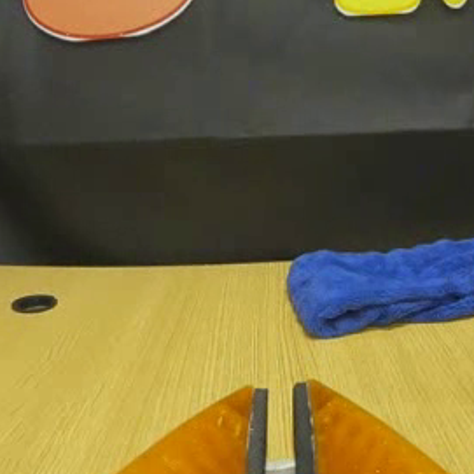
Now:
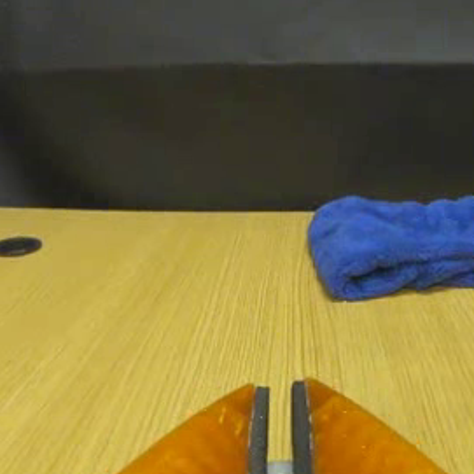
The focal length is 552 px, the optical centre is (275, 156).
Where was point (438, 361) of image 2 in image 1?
[398, 382]
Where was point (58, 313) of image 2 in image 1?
[89, 360]
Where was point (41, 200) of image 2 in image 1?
[47, 260]
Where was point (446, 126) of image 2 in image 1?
[400, 182]
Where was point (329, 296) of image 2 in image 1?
[308, 335]
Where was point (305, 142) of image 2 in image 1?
[278, 200]
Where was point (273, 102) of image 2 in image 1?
[249, 167]
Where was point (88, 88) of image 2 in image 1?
[84, 156]
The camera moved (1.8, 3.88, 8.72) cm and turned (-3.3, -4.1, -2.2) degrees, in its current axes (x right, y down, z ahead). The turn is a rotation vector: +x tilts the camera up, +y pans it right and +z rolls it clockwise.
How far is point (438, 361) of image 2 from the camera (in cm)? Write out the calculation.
Match in image 1: (398, 382)
Lens distortion: too large to triangulate
Depth: about 28.5 cm
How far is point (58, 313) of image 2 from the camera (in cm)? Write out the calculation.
Match in image 1: (89, 360)
Lens distortion: too large to triangulate
Depth: about 34.6 cm
